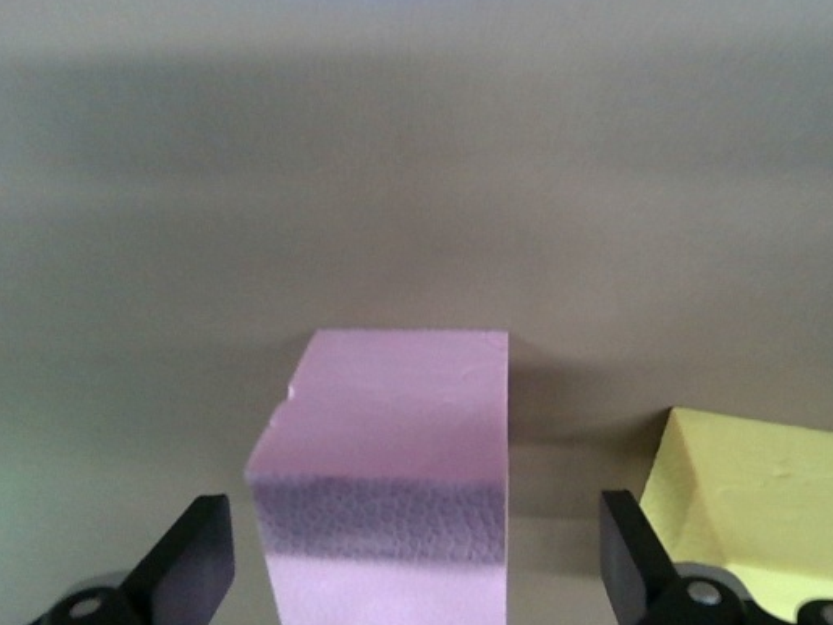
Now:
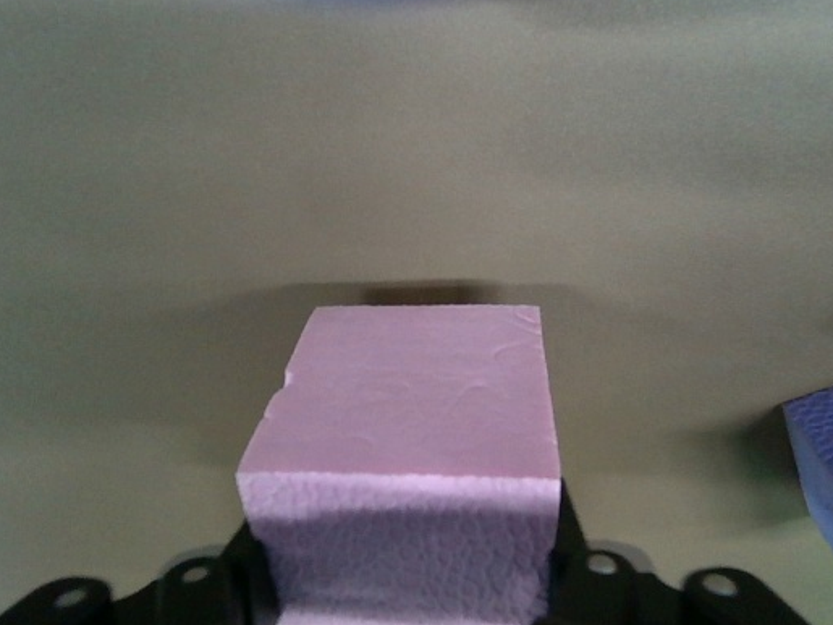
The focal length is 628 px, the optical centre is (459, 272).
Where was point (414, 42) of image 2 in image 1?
[790, 10]
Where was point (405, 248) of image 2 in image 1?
[750, 237]
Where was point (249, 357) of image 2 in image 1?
[567, 361]
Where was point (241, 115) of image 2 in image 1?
[591, 105]
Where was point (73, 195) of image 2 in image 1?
[409, 201]
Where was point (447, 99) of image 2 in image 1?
[819, 69]
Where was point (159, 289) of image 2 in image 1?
[483, 293]
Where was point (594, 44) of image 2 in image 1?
out of view
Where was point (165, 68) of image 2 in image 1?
[519, 63]
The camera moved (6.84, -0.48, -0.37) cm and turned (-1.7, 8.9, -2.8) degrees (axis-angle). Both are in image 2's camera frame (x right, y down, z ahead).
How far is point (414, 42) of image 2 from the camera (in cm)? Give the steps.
Match in image 1: (790, 10)
Lens distortion: small
Without the rotation = (790, 10) rotated by (1.7, -8.9, 2.8) degrees = (689, 20)
Shift in x = 689 − 414 = 275 px
Pixels from centre = 689 − 459 = 230 px
Depth = (focal length × move right − pixels from centre × move ahead) ÷ shift = (628 × 6.84 − 230 × (-0.37)) ÷ 275 = (4295.52 − (-85.1)) ÷ 275 = 4380.62 ÷ 275 = 15.9 cm
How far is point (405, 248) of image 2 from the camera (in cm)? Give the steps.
Match in image 1: (750, 237)
Lens distortion: small
Without the rotation = (750, 237) rotated by (1.7, -8.9, 2.8) degrees = (641, 232)
Shift in x = 641 − 405 = 236 px
Pixels from centre = 641 − 459 = 182 px
Depth = (focal length × move right − pixels from centre × move ahead) ÷ shift = (628 × 6.84 − 182 × (-0.37)) ÷ 236 = (4295.52 − (-67.34)) ÷ 236 = 4362.86 ÷ 236 = 18.5 cm
